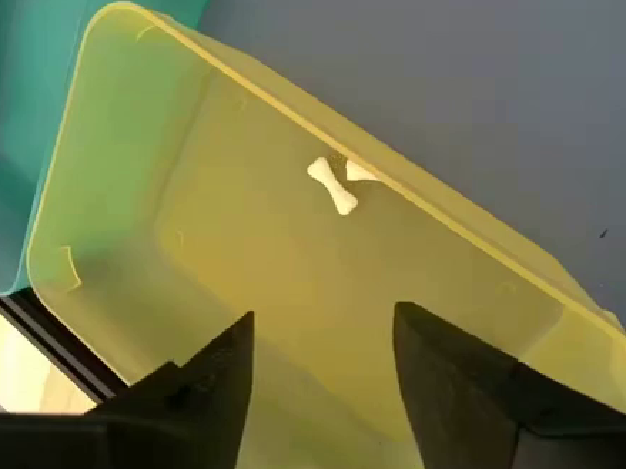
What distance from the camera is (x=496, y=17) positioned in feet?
0.52

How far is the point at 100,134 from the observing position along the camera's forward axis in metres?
0.17

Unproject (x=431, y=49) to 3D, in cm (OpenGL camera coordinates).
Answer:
(4.1, 6.5, -16.8)

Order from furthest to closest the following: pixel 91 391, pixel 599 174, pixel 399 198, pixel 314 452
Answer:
pixel 91 391
pixel 314 452
pixel 399 198
pixel 599 174

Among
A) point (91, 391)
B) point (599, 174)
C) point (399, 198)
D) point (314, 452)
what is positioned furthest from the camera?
point (91, 391)

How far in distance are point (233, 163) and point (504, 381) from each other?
0.16 m

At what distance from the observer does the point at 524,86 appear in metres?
0.16

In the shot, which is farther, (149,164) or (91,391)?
(91,391)

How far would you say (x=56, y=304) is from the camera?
0.613ft

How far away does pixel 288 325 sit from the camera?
21.7 cm

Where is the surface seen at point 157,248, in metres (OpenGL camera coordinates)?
(-0.081, -0.007, -0.233)

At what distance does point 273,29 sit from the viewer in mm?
188

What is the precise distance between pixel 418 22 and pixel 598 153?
0.07m

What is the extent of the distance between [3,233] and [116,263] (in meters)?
0.07

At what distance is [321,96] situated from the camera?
18.7 cm

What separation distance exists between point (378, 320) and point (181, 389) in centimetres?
14.4

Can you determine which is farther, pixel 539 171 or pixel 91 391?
pixel 91 391

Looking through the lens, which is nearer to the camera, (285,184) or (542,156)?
(542,156)

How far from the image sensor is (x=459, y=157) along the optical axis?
17.3 centimetres

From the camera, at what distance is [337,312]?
0.20 meters

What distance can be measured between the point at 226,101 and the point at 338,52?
0.175 ft

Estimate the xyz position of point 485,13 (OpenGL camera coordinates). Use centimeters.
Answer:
(5.6, 7.3, -15.9)

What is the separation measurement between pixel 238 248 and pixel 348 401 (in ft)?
0.29
